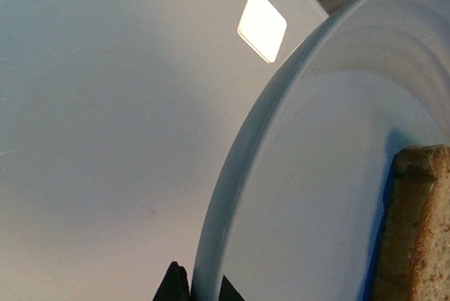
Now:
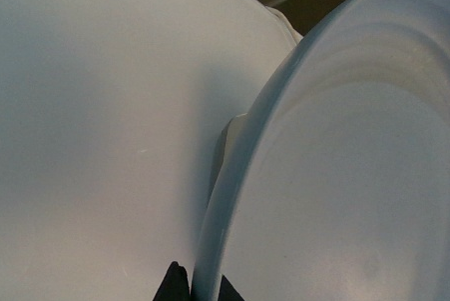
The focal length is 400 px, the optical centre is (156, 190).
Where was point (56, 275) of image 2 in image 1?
out of view
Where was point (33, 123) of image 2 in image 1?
hidden
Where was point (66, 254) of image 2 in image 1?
out of view
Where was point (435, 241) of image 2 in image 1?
out of view
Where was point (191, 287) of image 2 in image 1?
on the gripper
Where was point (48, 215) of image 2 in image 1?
out of view
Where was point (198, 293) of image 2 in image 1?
on the gripper
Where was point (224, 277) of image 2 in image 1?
on the gripper
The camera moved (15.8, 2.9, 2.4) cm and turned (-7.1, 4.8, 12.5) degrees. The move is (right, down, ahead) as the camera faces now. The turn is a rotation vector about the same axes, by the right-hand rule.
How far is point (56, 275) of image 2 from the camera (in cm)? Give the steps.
Same point in image 1: out of view, so can't triangulate
Estimated depth: about 38.7 cm
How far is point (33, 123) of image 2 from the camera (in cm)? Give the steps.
Same point in image 1: hidden, so can't triangulate
Estimated depth: about 39.2 cm
